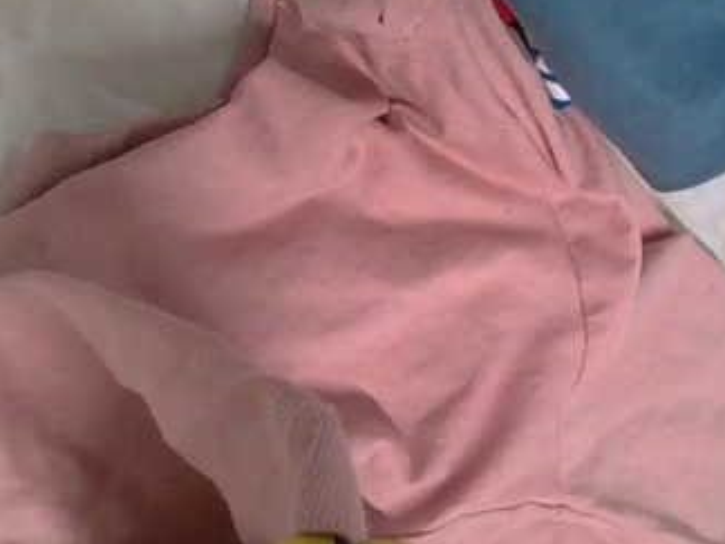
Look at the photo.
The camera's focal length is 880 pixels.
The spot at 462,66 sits 25.1 centimeters from the camera.
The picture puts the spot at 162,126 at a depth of 24.4 centimeters.
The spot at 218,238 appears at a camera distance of 24.5 centimeters.
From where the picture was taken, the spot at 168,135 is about 23.6 centimeters away.
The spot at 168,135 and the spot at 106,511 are 9.9 centimeters apart.
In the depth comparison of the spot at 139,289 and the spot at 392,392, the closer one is the spot at 139,289.
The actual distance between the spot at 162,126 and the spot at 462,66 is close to 8.6 centimeters.
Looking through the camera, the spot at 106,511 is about 21.9 centimeters away.
